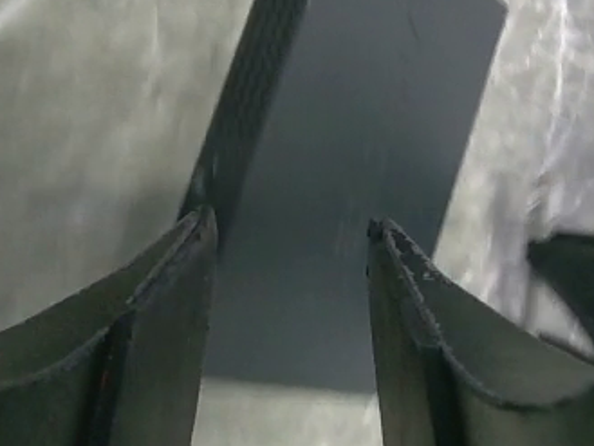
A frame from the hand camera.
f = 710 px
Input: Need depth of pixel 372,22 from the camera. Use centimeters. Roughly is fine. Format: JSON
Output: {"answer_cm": 22}
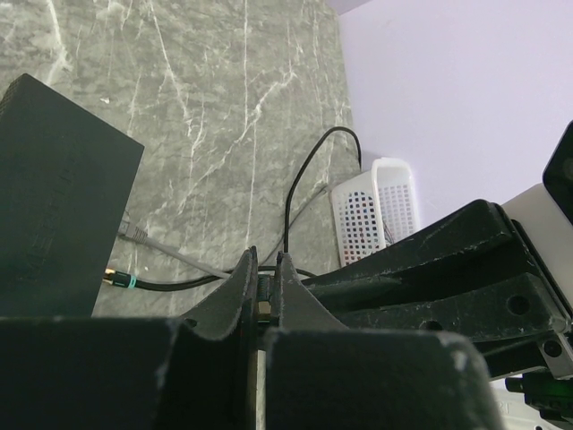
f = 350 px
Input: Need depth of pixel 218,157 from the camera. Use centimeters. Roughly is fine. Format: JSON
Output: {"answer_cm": 43}
